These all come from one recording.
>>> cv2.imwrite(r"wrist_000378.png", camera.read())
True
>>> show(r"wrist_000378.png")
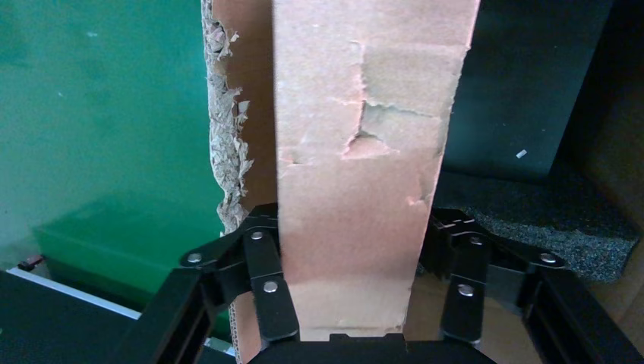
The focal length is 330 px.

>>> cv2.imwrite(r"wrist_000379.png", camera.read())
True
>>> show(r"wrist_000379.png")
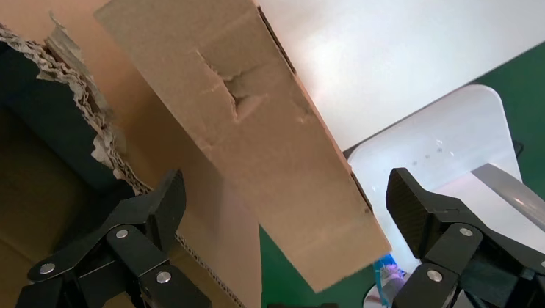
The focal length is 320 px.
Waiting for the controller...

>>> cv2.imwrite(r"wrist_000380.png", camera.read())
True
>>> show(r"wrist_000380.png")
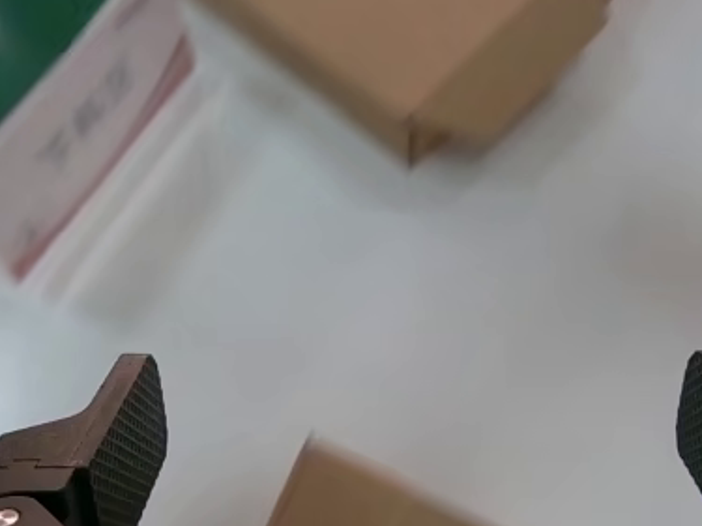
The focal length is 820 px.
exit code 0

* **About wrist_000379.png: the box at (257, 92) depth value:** 4.8 inches
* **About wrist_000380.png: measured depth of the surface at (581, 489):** 16.8 inches
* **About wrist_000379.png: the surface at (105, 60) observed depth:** 8.0 inches
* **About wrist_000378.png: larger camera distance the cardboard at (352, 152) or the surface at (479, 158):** the surface at (479, 158)
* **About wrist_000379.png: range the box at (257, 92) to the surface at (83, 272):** 3.3 inches
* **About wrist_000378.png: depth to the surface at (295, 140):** 4.2 inches
